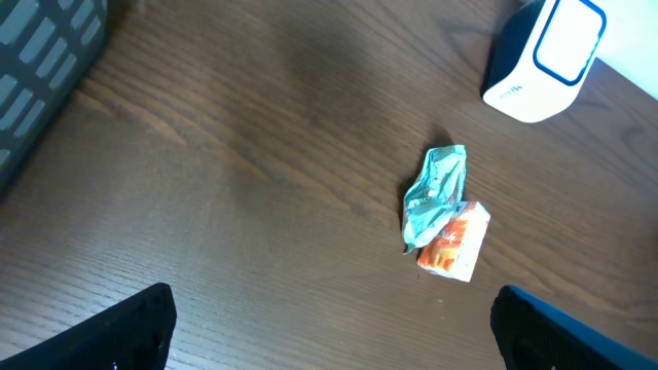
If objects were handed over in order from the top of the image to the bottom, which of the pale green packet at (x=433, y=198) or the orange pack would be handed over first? the pale green packet
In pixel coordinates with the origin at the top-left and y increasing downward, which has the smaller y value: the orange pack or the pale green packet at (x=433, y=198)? the pale green packet
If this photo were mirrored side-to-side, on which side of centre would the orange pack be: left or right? left
